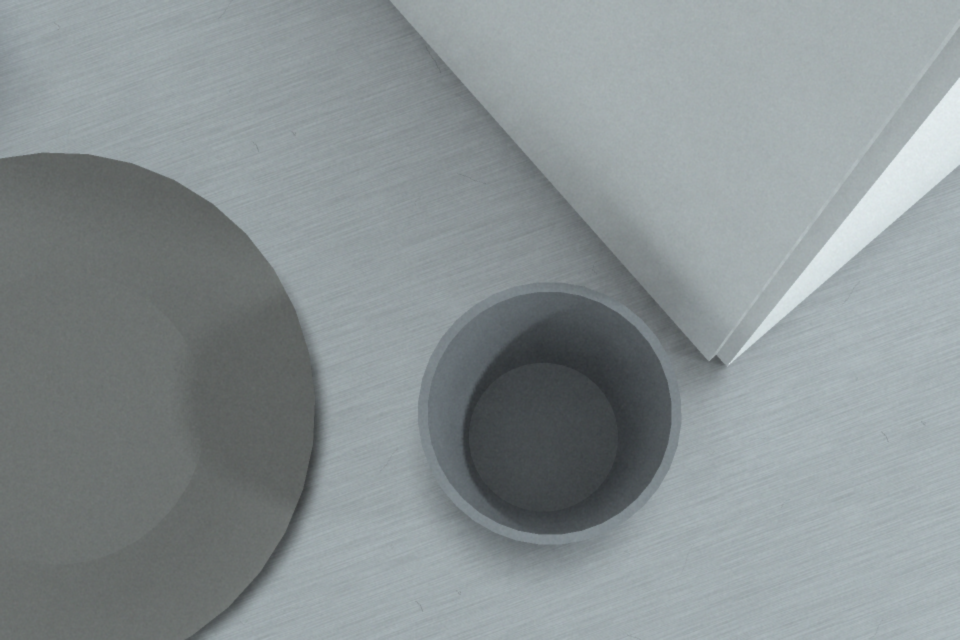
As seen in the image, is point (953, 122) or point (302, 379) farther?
point (302, 379)

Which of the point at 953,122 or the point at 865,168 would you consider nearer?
the point at 865,168

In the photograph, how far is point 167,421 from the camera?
83.6 cm

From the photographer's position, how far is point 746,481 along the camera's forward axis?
0.836 m

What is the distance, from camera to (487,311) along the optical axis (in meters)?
0.761

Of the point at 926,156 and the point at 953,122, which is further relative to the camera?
the point at 926,156

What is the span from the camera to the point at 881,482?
83.6cm

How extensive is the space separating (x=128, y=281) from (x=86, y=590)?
106mm

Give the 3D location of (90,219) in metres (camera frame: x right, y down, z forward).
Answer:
(-0.133, -0.034, 0.837)

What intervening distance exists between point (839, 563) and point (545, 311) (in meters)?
0.143

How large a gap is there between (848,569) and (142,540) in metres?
0.240

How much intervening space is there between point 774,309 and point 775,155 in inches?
6.33

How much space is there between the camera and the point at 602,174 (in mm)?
758

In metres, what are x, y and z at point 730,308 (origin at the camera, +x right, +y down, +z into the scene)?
(0.076, -0.003, 0.740)

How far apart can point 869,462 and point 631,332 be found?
0.396 feet

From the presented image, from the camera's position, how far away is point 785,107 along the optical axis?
20.64 inches

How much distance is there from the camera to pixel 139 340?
84.0 cm

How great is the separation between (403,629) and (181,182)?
0.567 feet

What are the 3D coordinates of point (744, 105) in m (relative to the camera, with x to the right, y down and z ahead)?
(0.060, -0.048, 0.552)

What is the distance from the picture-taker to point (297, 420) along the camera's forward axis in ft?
2.690

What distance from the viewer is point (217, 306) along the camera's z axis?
83.4 cm

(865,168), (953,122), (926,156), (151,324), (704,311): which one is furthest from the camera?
(151,324)

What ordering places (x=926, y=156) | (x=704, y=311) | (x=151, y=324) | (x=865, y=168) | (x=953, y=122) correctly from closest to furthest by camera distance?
(x=865, y=168) < (x=953, y=122) < (x=926, y=156) < (x=704, y=311) < (x=151, y=324)
